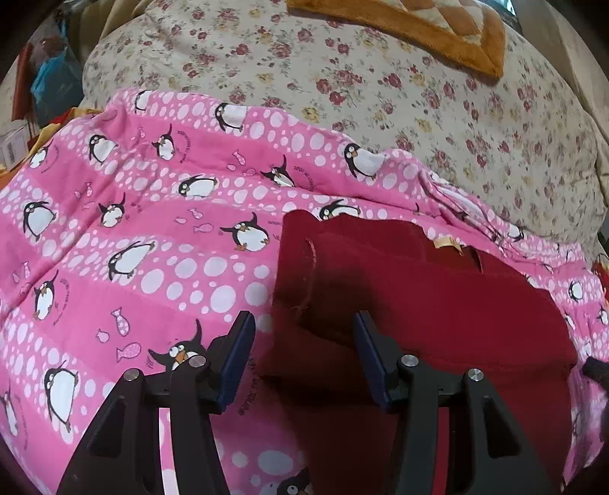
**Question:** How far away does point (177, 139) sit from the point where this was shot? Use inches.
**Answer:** approx. 11.0 inches

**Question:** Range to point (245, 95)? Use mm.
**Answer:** approx. 288 millimeters

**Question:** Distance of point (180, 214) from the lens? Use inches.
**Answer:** approx. 8.8 inches

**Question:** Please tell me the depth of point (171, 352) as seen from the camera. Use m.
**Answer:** approx. 0.126 meters

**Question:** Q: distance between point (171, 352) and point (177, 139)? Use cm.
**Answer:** approx. 30.0 centimeters

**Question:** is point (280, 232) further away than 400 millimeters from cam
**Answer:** no

